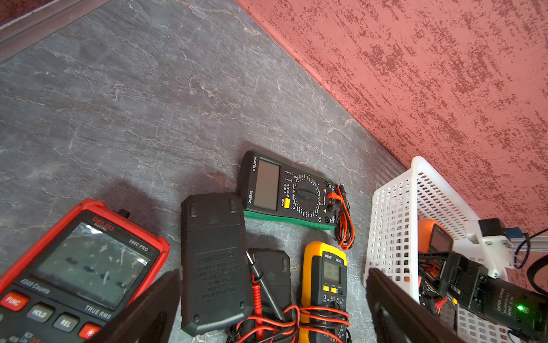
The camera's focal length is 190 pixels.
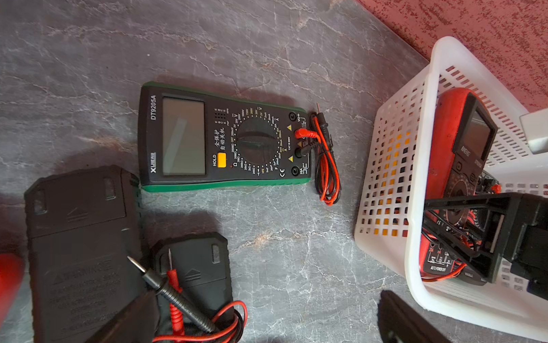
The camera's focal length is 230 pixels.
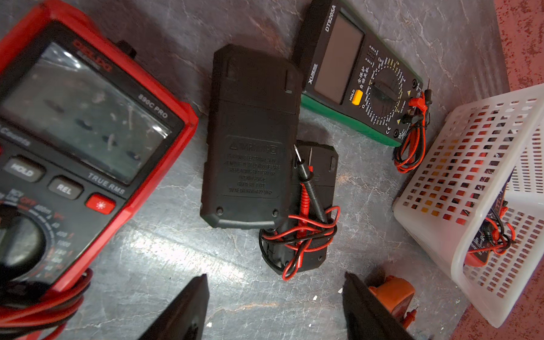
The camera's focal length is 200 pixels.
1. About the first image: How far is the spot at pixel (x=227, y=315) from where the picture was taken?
Roughly 0.172 meters
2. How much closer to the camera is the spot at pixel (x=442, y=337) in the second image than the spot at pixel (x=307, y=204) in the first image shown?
0.221 meters
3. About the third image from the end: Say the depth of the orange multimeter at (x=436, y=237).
Roughly 0.366 meters
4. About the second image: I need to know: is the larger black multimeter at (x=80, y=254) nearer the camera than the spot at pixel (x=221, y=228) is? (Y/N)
Y
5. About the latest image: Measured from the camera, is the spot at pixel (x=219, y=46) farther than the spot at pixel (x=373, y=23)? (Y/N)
N
